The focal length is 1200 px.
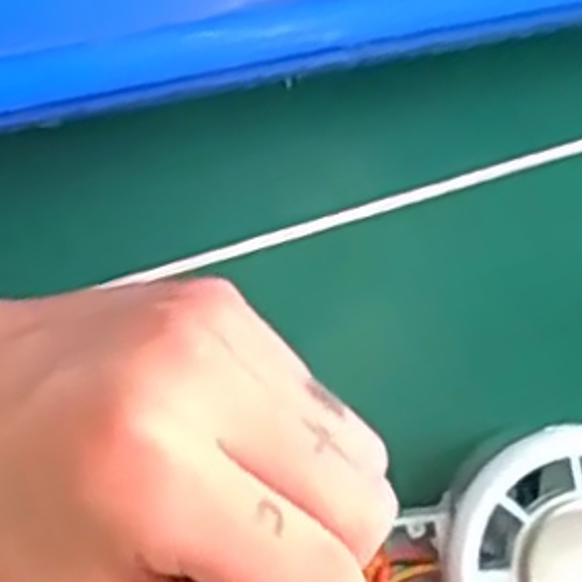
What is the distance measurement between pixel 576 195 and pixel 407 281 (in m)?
0.051

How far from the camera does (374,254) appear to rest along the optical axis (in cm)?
32.4

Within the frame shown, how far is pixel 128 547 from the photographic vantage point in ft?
0.723

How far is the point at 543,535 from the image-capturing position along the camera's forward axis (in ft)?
0.842

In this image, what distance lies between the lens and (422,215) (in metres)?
0.324

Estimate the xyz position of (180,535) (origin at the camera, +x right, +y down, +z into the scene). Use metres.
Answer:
(-0.020, 0.043, 0.218)

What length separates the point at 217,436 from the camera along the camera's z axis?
0.228 metres

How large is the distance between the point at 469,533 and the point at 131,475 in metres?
0.081

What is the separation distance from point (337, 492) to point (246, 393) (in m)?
0.026

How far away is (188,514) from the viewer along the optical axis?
21.7 cm

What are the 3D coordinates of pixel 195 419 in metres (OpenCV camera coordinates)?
(-0.018, 0.024, 0.225)

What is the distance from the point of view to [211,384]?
229 millimetres

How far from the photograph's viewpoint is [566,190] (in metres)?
0.325

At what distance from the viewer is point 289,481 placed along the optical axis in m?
0.231

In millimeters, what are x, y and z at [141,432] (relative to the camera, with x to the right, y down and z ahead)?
(-27, 25, 215)
